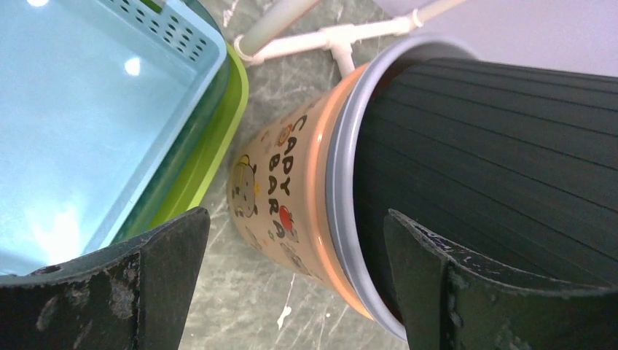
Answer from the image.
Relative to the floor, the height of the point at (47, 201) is 3.6 cm.
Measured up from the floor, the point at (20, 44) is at 4.3 cm.
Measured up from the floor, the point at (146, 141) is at 4.4 cm.
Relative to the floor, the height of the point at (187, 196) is 7.6 cm.
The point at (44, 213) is 3.5 cm above the floor.
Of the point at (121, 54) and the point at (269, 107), the point at (121, 54) is higher.
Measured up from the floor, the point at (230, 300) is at 0.0 cm.
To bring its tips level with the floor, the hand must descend 29.0 cm.
